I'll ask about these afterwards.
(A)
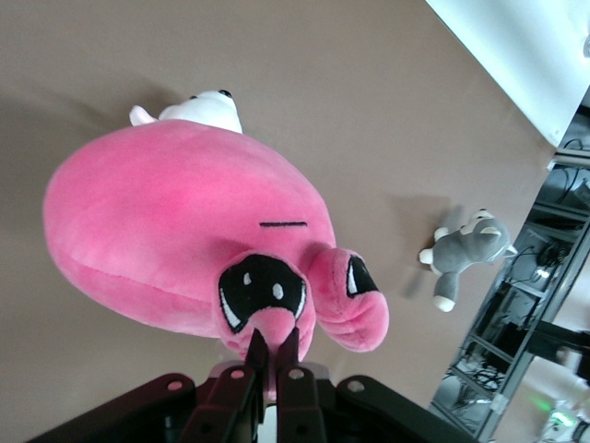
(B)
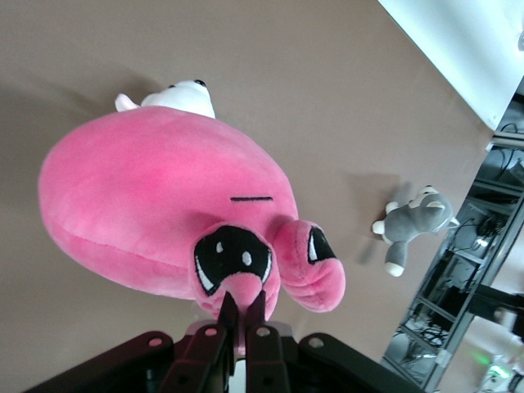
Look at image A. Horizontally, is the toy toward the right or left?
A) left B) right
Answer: A
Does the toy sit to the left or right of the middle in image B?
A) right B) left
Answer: B
